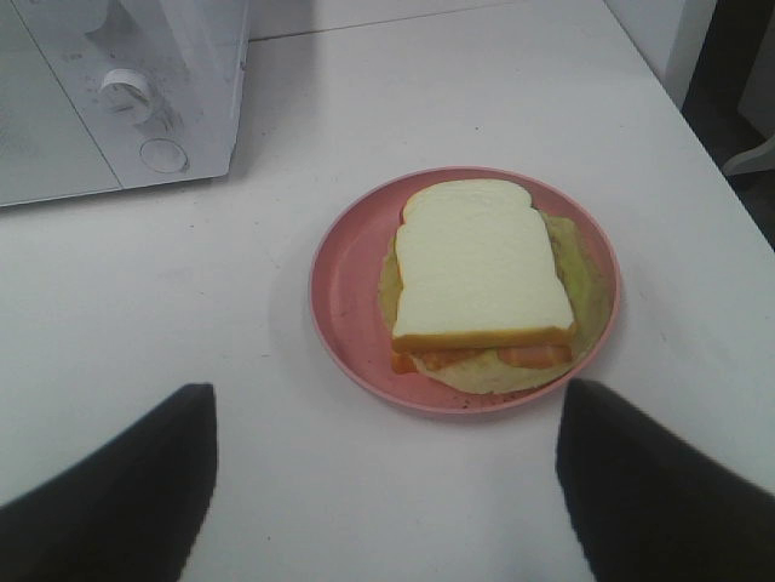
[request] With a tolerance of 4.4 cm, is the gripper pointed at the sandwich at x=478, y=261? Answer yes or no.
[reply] no
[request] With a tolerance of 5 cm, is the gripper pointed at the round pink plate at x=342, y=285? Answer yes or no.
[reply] no
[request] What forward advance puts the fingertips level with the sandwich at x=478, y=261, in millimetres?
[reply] 266 mm
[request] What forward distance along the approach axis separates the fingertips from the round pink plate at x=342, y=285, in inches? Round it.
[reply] 12 in
